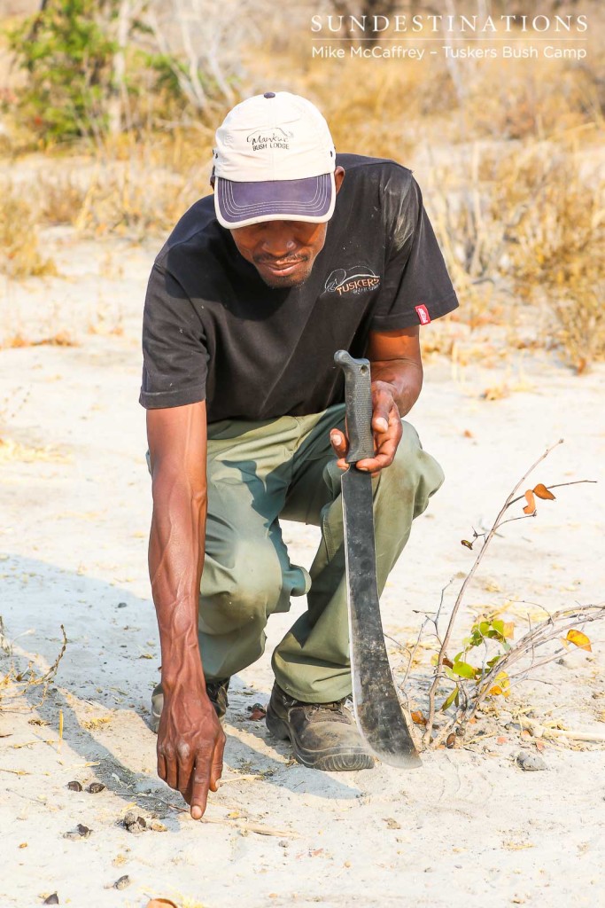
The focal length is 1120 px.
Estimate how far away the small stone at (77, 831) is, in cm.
239.3
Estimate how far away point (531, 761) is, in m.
2.713
